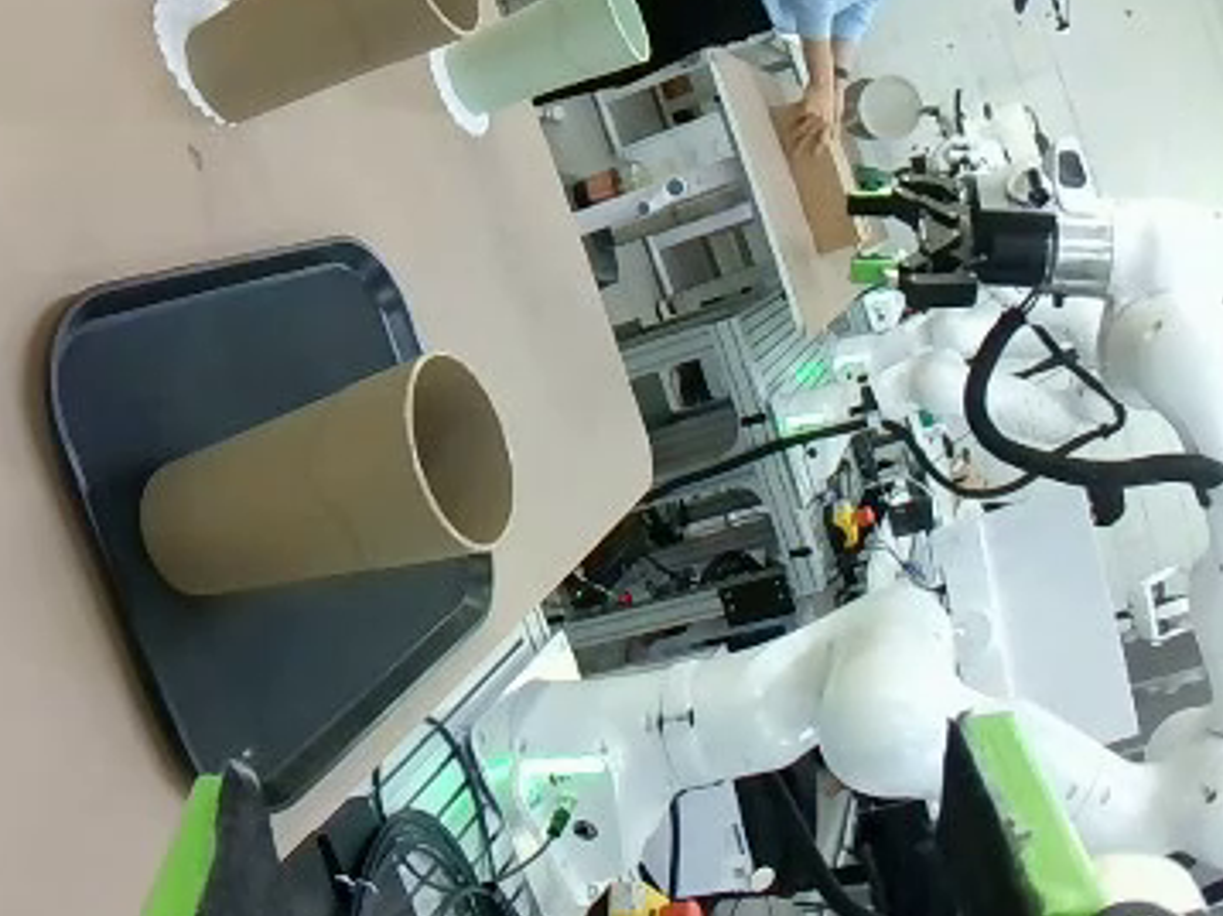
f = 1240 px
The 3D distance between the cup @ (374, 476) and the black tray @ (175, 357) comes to 7 in.
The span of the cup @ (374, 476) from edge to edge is 3 in.
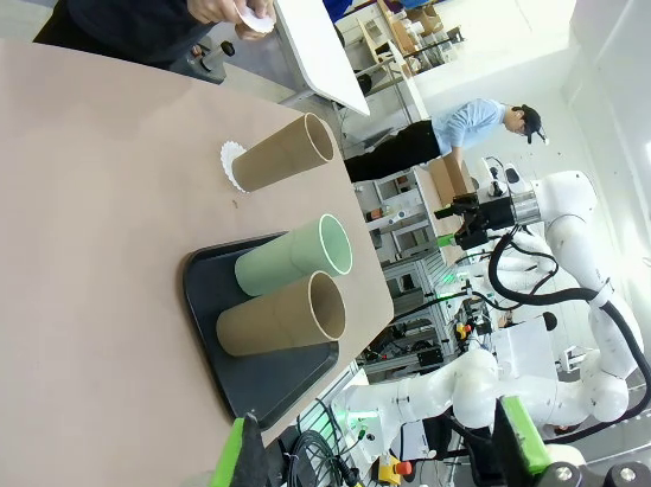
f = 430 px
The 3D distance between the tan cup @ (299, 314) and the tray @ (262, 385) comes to 7 in.
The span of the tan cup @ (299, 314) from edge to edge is 3 in.
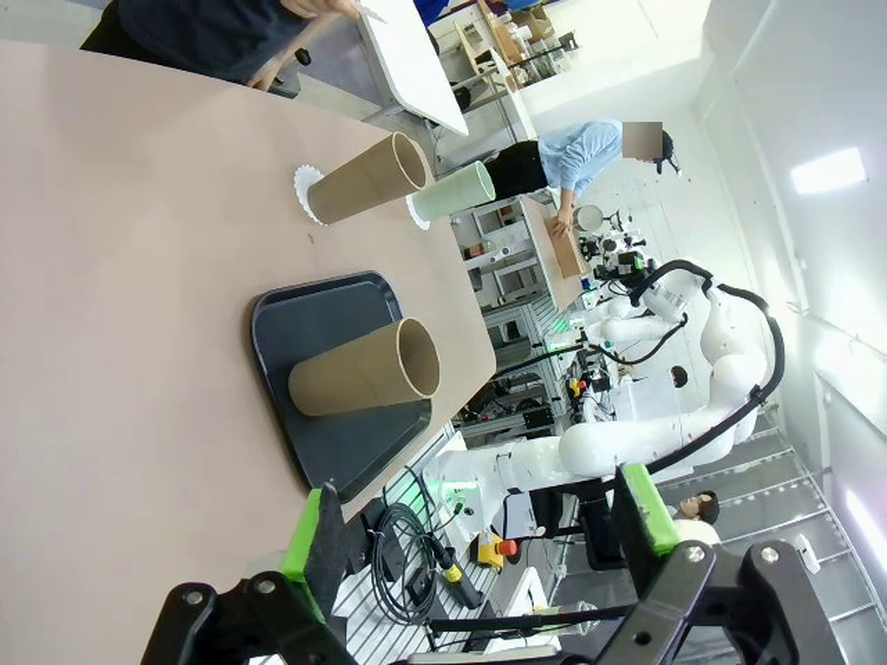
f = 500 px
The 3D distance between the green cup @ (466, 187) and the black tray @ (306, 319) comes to 19 in.
